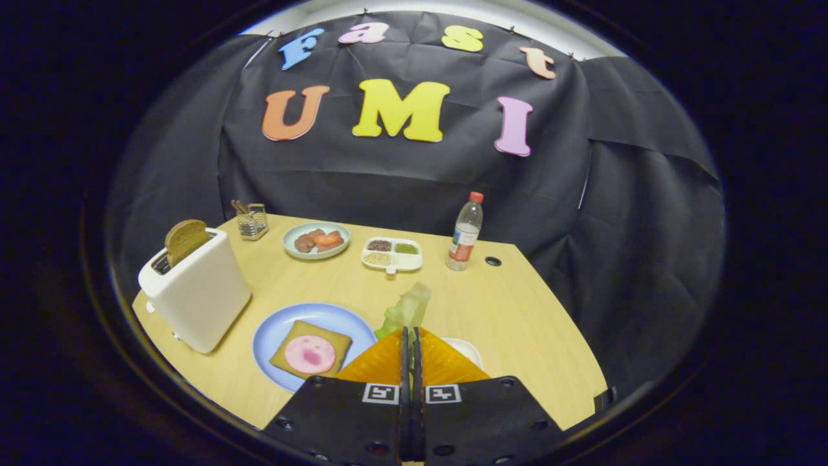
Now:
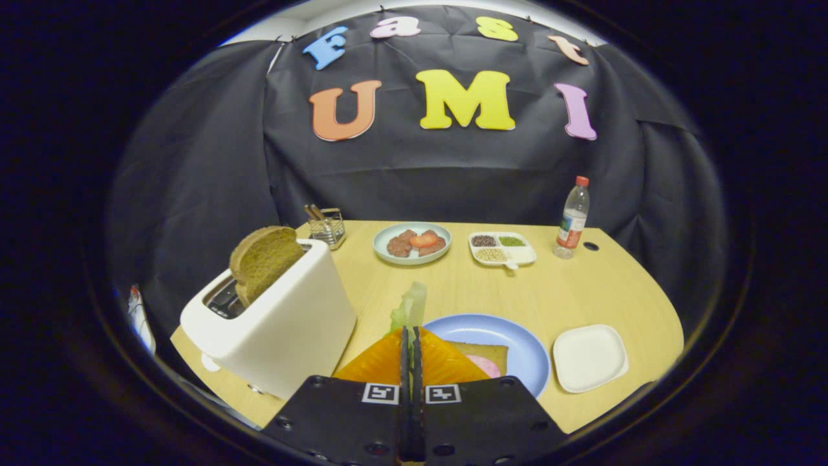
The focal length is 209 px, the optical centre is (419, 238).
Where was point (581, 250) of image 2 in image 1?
[478, 263]
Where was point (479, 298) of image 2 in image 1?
[348, 294]
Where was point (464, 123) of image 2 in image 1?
[393, 133]
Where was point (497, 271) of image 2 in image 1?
[379, 273]
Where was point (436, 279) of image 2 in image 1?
[323, 274]
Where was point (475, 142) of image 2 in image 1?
[400, 152]
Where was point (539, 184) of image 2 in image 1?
[457, 195]
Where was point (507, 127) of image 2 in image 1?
[433, 139]
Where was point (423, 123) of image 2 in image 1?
[355, 130]
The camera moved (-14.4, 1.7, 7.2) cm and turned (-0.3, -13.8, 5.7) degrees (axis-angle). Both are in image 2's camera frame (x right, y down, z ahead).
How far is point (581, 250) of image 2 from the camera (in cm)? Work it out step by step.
Same point in image 1: (478, 263)
Lens distortion: too large to triangulate
Depth ≈ 48.3 cm
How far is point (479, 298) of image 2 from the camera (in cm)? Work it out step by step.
Same point in image 1: (348, 294)
Lens distortion: too large to triangulate
Depth ≈ 35.5 cm
